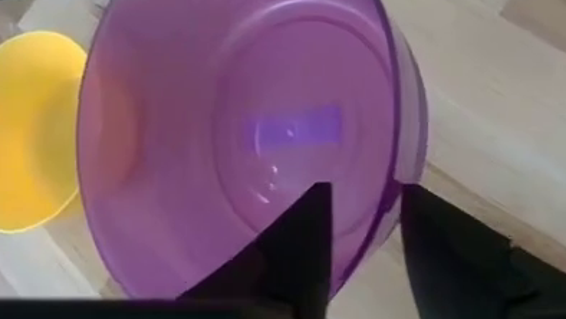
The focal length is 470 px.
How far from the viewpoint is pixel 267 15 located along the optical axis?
0.162m

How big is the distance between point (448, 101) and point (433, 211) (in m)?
0.166

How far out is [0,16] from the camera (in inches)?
15.30

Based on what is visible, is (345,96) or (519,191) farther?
(519,191)

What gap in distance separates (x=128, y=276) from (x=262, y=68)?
81 millimetres

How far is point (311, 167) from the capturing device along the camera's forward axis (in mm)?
157

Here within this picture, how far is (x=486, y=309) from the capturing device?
63 millimetres

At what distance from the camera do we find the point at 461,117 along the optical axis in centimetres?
23.3

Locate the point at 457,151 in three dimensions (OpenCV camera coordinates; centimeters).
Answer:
(9.0, -0.4, 23.1)

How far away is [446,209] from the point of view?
88 millimetres

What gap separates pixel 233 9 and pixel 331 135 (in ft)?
0.188

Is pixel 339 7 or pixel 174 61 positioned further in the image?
pixel 174 61

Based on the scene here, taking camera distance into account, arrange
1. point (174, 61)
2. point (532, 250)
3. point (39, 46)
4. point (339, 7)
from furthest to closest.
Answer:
point (39, 46) > point (532, 250) > point (174, 61) > point (339, 7)

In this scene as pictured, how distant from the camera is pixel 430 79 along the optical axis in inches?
9.53

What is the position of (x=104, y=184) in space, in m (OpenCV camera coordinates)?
(-0.059, 0.008, 0.162)

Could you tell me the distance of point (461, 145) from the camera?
23.1cm

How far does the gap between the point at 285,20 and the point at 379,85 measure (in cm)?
4.3

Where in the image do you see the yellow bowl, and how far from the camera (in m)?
[10, 128], 0.330 m
